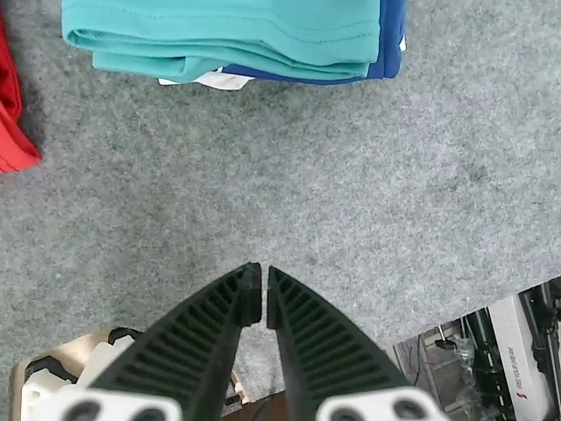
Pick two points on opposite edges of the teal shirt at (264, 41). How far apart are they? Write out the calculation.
Actual size ≈ 14.0 cm
Edge pixels: (67, 41), (378, 41)
Size in the image = 378 − 67 = 311 px
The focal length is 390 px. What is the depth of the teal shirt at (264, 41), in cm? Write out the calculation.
Distance = focal length × actual size ÷ size in the image = 390 × 14.0 ÷ 311 = 17.6 cm
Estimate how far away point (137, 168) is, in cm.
24.0
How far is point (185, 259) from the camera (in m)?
0.256
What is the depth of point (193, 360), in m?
0.090
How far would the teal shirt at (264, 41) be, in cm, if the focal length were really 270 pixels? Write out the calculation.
Distance = focal length × actual size ÷ size in the image = 270 × 14.0 ÷ 311 = 12.2 cm
